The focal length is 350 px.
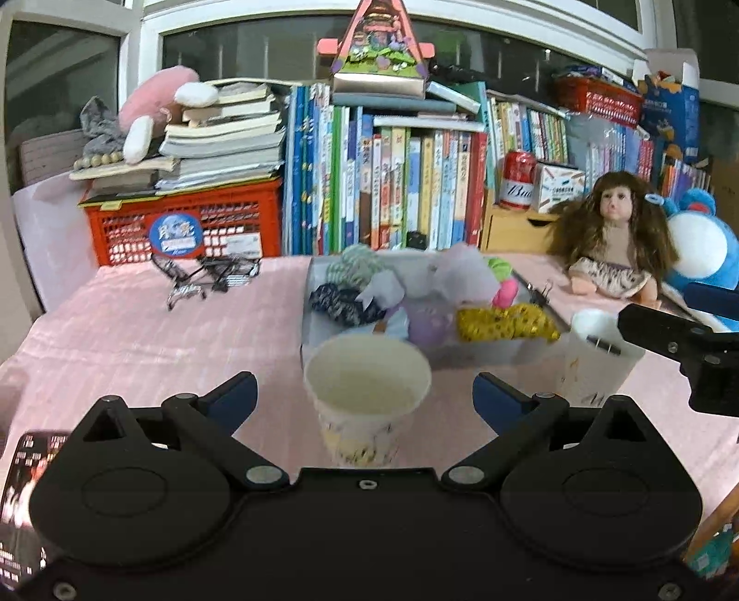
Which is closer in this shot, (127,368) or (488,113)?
(127,368)

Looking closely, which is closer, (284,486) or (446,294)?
(284,486)

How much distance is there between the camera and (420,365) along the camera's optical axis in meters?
0.215

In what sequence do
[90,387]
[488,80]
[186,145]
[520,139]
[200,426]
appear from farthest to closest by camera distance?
[520,139] → [488,80] → [186,145] → [90,387] → [200,426]

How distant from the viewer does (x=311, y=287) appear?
0.448 meters

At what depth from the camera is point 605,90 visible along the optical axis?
0.543 m

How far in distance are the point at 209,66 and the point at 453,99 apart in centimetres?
61.3

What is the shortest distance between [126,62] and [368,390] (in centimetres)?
84.4

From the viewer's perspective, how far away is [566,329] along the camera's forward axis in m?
0.345

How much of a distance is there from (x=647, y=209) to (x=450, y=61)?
57.8cm

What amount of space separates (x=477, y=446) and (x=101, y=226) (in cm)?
67.6

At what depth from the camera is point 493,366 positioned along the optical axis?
0.336m

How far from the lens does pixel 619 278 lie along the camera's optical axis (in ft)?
1.583

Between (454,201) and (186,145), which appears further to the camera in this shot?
(454,201)

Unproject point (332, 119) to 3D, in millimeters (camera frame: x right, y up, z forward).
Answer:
(-57, 279, 510)

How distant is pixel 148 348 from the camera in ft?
1.116

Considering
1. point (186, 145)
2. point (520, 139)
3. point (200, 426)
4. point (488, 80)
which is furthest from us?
point (520, 139)

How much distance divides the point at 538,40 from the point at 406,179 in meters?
0.541

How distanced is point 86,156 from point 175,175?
0.654 feet

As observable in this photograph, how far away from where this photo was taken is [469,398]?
30.2 cm

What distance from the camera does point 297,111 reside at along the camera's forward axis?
0.486 m

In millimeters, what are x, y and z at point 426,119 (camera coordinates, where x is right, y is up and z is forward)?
(102, 296, 540)

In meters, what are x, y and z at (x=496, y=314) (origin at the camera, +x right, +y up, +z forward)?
(0.144, -0.026, 0.367)
